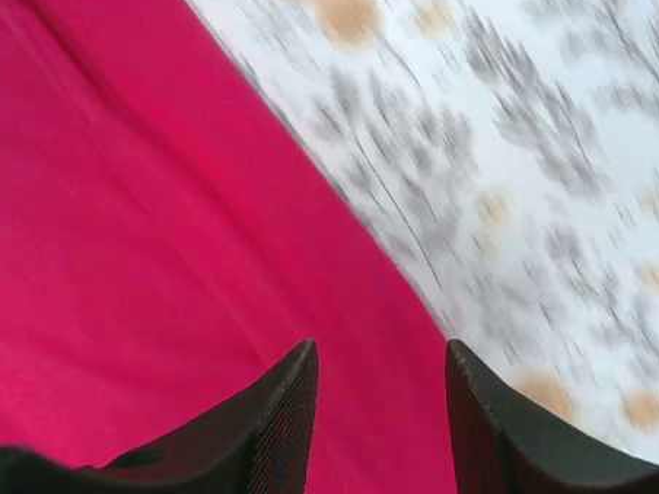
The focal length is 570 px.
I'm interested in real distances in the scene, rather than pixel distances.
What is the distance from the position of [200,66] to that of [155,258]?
101mm

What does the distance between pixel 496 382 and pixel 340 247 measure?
0.189 meters

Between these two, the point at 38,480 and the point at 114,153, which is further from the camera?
the point at 114,153

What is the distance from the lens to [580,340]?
27.5 cm

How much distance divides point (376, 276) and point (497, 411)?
7.84 inches

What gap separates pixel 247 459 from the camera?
0.249 ft

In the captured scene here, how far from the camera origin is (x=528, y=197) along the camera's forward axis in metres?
0.278

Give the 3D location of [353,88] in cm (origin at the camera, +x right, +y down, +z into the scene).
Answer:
(1.3, -7.9, 29.1)

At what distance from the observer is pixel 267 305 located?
301 millimetres

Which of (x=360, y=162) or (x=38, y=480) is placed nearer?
(x=38, y=480)

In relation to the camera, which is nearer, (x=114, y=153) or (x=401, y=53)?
(x=401, y=53)

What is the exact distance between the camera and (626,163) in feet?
0.883

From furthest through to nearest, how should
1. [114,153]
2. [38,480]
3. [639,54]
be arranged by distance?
1. [114,153]
2. [639,54]
3. [38,480]

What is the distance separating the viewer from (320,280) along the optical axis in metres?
0.295

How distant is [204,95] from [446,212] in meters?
0.136

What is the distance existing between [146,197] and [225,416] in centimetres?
23.5

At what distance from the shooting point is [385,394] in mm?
292

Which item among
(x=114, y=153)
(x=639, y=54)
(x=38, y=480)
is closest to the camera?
(x=38, y=480)

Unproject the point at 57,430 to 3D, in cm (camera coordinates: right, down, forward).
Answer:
(-15.0, 10.2, 32.5)

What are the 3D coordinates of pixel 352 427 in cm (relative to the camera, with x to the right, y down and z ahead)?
(1.2, 9.5, 29.7)

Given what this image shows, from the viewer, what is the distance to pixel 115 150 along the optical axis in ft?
1.023

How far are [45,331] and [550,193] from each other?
277 mm

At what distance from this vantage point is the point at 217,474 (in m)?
0.066
